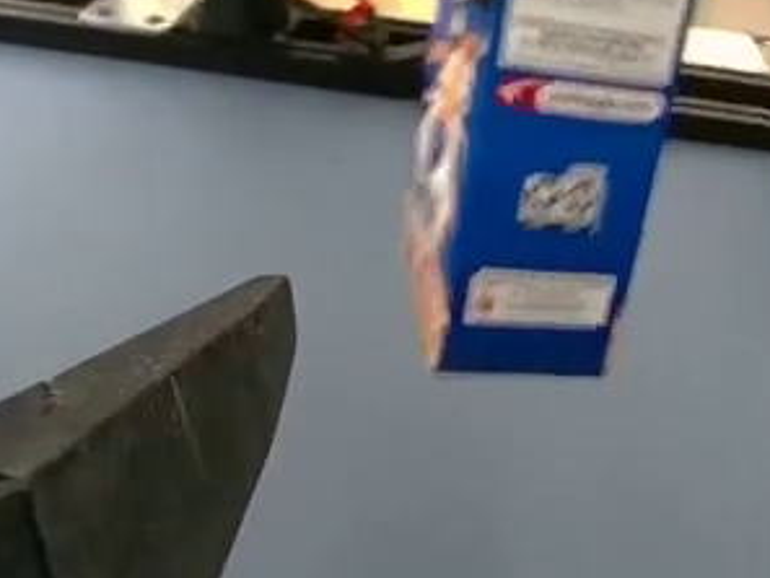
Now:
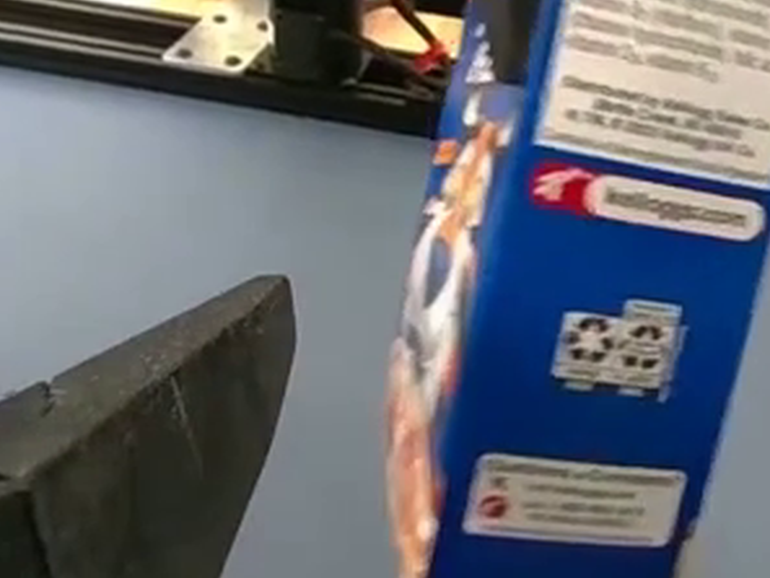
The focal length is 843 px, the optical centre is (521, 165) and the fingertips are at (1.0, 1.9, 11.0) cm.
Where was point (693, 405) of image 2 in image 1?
[615, 236]
